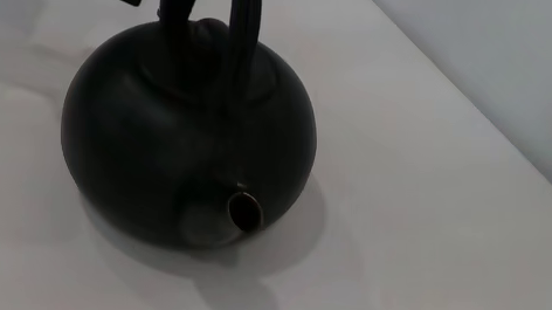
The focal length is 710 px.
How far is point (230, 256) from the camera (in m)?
0.358
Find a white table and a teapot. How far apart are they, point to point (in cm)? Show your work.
White table: pixel (433, 245), depth ≈ 39.8 cm
Teapot: pixel (188, 139), depth ≈ 30.8 cm
Offset across the image ≈ 14.4 cm
Depth offset = 39.8 - 30.8 = 9.0 cm
Total distance = √(offset across the image² + depth offset²) = √(14.4² + 9.0²) = 17.0 cm
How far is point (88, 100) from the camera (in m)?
0.333
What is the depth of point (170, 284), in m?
0.335
